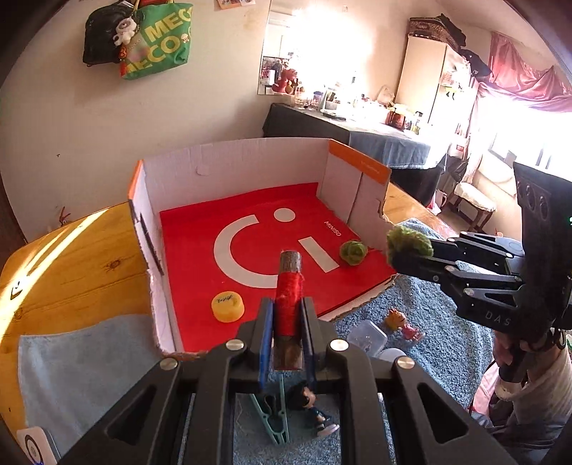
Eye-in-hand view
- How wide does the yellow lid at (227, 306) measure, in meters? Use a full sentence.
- Side to side, the width of the yellow lid at (227, 306) is about 0.029 m.
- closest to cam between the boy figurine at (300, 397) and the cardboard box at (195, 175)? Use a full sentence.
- When the boy figurine at (300, 397) and the cardboard box at (195, 175) are compared by distance to the camera, the closer is the boy figurine.
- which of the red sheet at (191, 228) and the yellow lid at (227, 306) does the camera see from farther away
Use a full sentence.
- Ranking the red sheet at (191, 228) and the yellow lid at (227, 306) by depth, the farther comes out as the red sheet.
